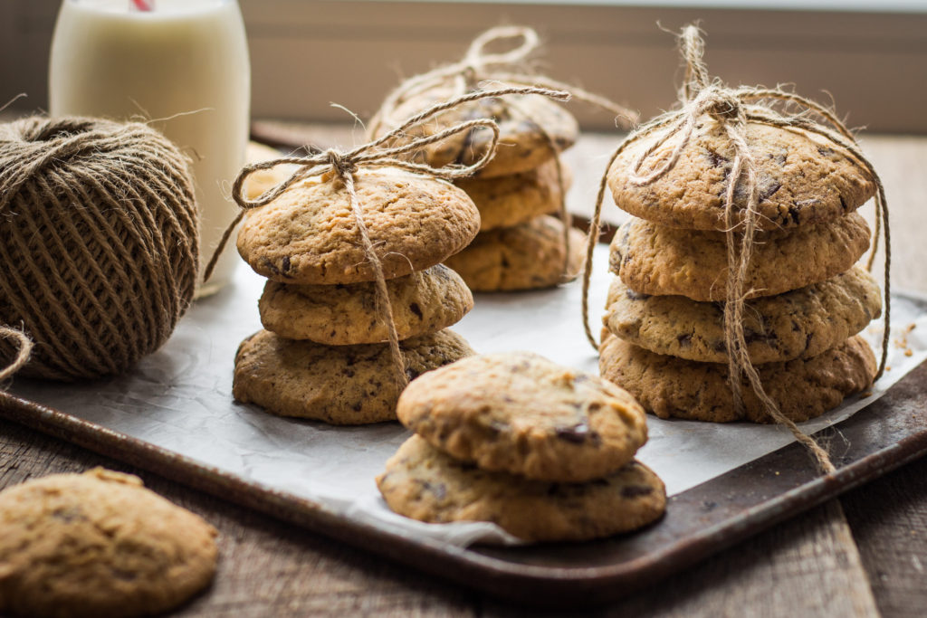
7.4 in wide hole, the cookie stack tied with twine near (742, 260) pass or not
(yes/no) Yes.
How long is the single cookie near (518, 497), measured along its longest visible side? Reply in plain English. Roughly 2.8 in.
